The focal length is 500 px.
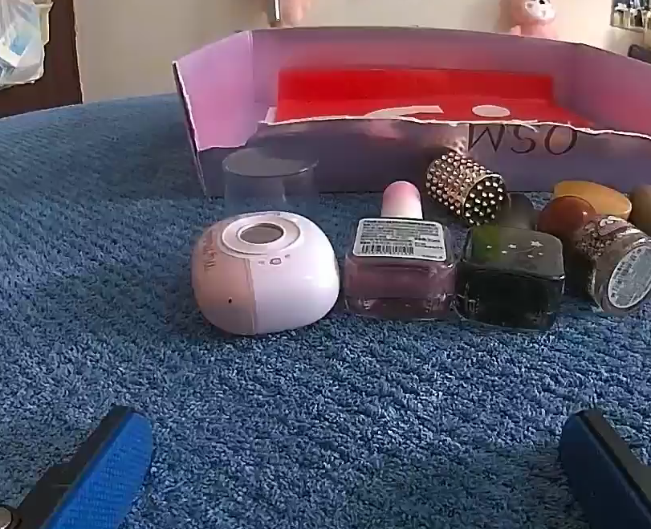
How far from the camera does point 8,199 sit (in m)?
0.252

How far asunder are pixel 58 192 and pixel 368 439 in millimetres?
235

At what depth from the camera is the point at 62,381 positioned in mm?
127

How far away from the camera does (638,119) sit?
316mm

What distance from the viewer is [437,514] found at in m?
0.092

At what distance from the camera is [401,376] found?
0.426ft

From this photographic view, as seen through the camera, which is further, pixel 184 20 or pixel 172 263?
pixel 184 20

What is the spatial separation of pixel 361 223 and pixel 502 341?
0.061m

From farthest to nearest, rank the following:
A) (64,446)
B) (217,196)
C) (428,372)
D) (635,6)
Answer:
(635,6)
(217,196)
(428,372)
(64,446)

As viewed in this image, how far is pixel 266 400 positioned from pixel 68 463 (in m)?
0.055

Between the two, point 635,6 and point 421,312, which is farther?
point 635,6

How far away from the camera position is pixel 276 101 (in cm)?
40.5

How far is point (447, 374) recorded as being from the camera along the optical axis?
129 millimetres

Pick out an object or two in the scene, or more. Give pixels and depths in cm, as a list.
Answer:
- studded cylinder [466, 187]: 19.8 cm
- blue towel [358, 388]: 12.6 cm
- black bottle [510, 275]: 14.0 cm
- glittery jar [615, 263]: 14.0 cm
- purple cardboard box [518, 163]: 22.4 cm
- pink bottle [402, 267]: 14.6 cm

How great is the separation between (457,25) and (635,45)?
65.8cm

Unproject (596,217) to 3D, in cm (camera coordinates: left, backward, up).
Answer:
(-9.7, -16.0, 1.8)

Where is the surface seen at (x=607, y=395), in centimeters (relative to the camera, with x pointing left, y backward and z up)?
(-7.7, -11.7, -3.6)

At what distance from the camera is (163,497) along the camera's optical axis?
0.317 feet
